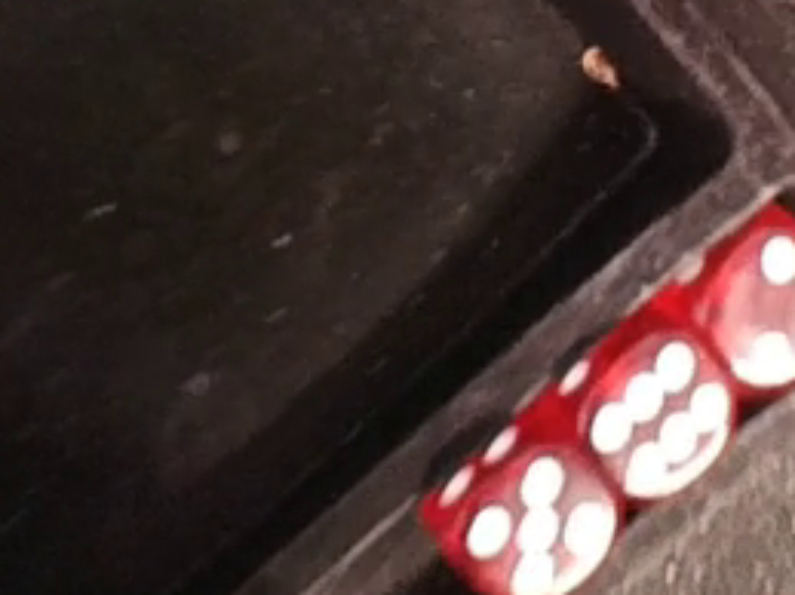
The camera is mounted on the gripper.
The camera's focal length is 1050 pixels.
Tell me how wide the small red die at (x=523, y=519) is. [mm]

About 16 mm, judging by the image.

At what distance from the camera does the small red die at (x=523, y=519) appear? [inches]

Approximately 3.8 in.

